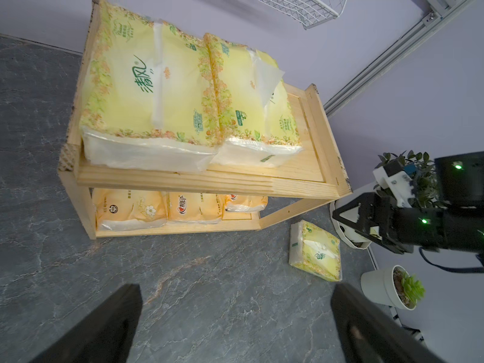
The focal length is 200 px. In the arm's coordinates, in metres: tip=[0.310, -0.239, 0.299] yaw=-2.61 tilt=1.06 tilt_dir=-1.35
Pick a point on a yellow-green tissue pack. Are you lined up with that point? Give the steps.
Yellow-green tissue pack: pixel (313, 251)
Where the gripper would land if lowered vertically: (145, 298)
Offset right in the picture ~ 0.329 m
Offset up in the picture ~ 0.084 m
Picture right, in the arm's axes = (cos(yaw), sin(yaw)) = (cos(-2.61), sin(-2.61)) = (-0.862, -0.507)
Picture up, in the arm's axes = (-sin(yaw), cos(yaw)) = (0.507, -0.862)
Move = offset right * picture right + offset up * picture up = 0.329 * (-0.862, -0.507) + 0.084 * (0.507, -0.862) = (-0.241, -0.239) m
Target = tip + move = (0.310, -0.239) + (-0.241, -0.239) = (0.069, -0.478) m
Length of the move = sqrt((-0.241)**2 + (-0.239)**2) = 0.339 m
Lined up (within 0.02 m)? 0.339 >= 0.02, so no
